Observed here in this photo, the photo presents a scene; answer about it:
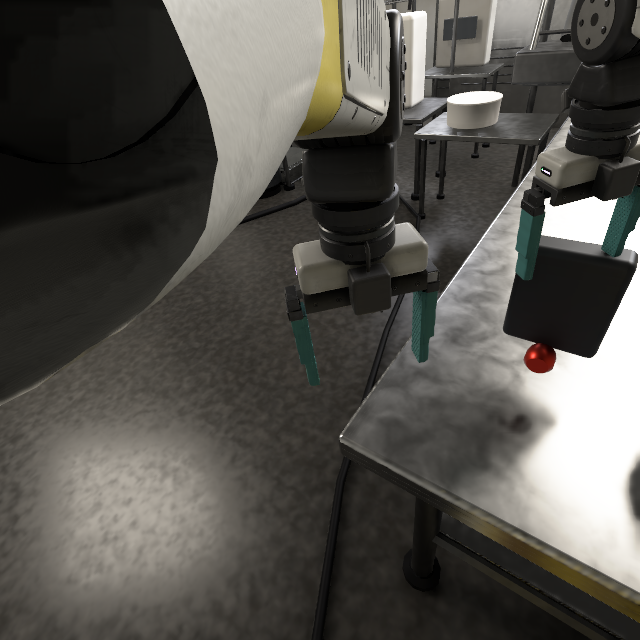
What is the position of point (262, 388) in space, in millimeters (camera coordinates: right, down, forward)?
(-291, 347, 1931)

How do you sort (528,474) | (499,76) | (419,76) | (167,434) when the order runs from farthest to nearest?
(499,76), (419,76), (167,434), (528,474)

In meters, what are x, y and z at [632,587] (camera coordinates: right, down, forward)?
(0.374, 0.320, 0.456)

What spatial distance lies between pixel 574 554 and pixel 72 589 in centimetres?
160.6

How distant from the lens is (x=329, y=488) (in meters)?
1.495

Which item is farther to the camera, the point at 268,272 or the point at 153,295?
the point at 268,272

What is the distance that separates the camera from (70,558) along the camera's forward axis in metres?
1.422

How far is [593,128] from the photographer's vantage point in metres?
0.383

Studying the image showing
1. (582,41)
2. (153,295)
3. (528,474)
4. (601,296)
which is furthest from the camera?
(528,474)

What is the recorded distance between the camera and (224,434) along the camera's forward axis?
1.751 metres

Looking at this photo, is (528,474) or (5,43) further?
(528,474)

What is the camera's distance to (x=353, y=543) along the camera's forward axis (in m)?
1.335

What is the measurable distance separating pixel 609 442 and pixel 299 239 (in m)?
2.699

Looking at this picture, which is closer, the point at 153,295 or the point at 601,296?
the point at 153,295

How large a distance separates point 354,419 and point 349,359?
132.3 cm

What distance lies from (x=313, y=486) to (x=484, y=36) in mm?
4012

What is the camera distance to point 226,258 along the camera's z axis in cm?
300.2

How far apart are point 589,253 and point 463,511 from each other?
1.327ft

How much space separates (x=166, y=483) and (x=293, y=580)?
2.205ft

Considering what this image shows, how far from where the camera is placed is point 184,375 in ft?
6.808

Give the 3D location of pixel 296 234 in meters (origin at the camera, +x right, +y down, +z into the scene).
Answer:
(-0.195, -0.708, 3.155)

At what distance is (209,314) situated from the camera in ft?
8.100

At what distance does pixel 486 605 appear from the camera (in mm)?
1157
